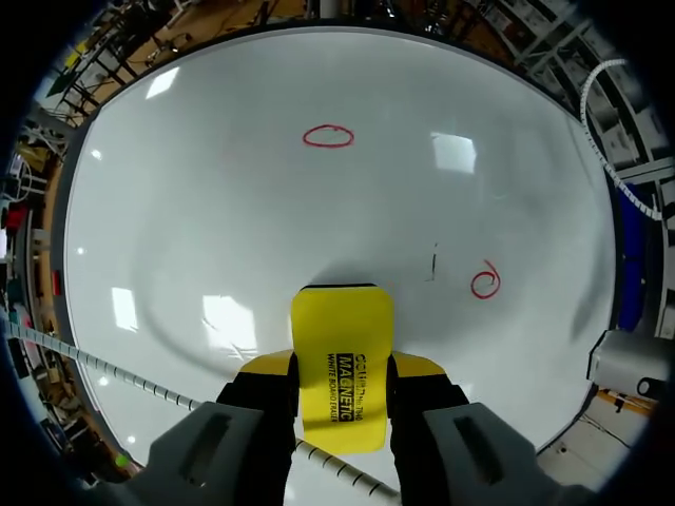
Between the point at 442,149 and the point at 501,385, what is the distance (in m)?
0.208

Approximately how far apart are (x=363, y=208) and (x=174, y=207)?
138 mm

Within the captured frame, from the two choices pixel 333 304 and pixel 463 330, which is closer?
pixel 333 304

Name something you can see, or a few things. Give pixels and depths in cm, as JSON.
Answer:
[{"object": "eraser", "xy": [343, 364], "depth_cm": 9.2}, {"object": "short black stroke", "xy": [434, 261], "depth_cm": 13.6}]

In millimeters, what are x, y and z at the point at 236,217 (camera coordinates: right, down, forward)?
(-68, -26, 130)

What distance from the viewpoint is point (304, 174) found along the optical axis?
0.434ft

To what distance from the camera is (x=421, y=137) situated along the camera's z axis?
136 millimetres

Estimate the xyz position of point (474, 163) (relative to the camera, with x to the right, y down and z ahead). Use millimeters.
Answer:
(101, -72, 138)

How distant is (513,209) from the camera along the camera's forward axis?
0.140 metres

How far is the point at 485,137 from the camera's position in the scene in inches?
5.48

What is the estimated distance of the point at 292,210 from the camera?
5.19 inches

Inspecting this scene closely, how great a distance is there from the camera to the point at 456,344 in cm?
13.6

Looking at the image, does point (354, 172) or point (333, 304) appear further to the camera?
point (354, 172)

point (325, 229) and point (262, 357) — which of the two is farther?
point (325, 229)

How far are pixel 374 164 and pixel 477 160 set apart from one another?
0.280 feet

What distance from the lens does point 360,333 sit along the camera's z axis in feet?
0.310

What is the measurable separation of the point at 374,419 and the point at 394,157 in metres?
0.156

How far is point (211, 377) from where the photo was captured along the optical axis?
127 millimetres
